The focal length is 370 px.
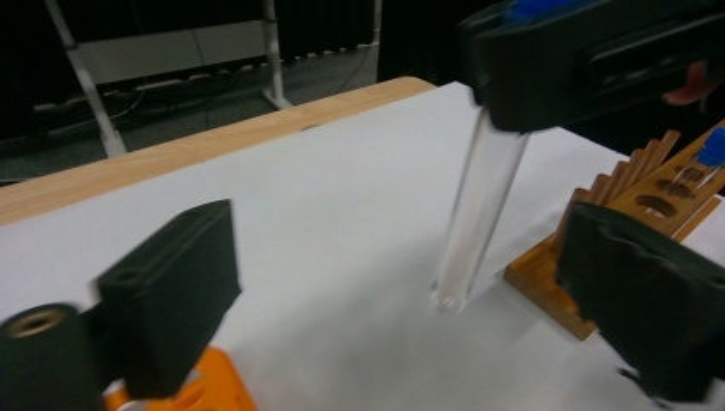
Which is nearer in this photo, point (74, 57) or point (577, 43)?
point (577, 43)

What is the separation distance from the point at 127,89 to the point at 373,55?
146.9 cm

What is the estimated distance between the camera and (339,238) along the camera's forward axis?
310 millimetres

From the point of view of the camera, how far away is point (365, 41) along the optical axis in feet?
8.428

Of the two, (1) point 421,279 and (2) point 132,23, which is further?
(2) point 132,23

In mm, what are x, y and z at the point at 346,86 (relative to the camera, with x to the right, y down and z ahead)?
(-93, -675, 2093)

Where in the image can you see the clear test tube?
(479, 213)

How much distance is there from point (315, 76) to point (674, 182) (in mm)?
2127

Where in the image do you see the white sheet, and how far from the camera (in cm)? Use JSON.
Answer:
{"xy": [327, 196], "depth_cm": 35.1}

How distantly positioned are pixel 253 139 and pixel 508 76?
1.380 ft

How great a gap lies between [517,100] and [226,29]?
1.757 m

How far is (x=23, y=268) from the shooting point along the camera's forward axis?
0.271 metres

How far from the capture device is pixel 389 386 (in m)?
0.219

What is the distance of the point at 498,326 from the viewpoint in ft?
0.829

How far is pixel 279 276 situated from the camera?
277 mm

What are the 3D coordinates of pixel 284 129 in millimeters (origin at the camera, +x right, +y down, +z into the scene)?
(-102, -101, 485)

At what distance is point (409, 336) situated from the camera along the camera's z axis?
24.4 centimetres

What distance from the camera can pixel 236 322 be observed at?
0.246 meters

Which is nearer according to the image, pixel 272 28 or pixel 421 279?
pixel 421 279
